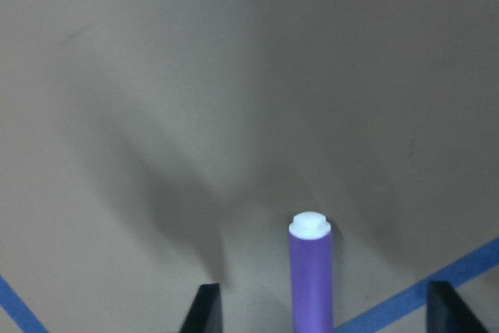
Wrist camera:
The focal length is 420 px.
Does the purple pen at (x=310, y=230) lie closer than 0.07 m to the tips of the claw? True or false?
true
